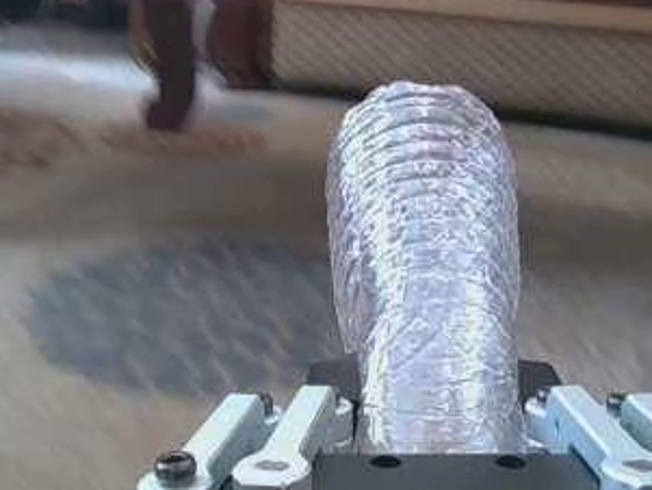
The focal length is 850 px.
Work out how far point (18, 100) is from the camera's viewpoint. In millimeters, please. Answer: about 1754 millimeters
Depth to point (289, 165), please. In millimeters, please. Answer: about 1384 millimeters
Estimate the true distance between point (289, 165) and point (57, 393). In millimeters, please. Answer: about 754 millimeters
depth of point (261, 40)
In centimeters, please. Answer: about 195.2 centimeters
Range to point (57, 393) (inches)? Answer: about 27.1 inches
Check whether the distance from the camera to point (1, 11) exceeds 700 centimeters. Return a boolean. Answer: false
